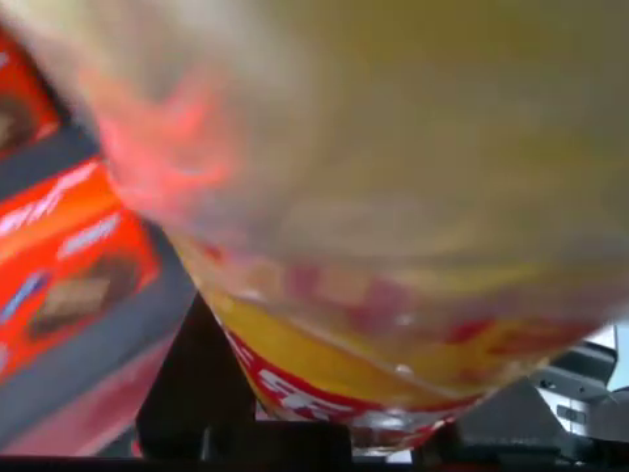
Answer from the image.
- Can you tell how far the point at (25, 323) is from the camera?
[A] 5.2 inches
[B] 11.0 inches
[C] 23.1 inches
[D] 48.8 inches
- B
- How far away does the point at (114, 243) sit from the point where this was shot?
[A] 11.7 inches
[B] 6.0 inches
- A
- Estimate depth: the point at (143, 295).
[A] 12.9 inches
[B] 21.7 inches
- A
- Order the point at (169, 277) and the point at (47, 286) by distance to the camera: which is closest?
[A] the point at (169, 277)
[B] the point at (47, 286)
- B
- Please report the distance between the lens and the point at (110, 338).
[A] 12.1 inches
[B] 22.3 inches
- A
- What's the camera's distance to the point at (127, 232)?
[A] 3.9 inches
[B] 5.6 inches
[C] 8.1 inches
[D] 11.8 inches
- D
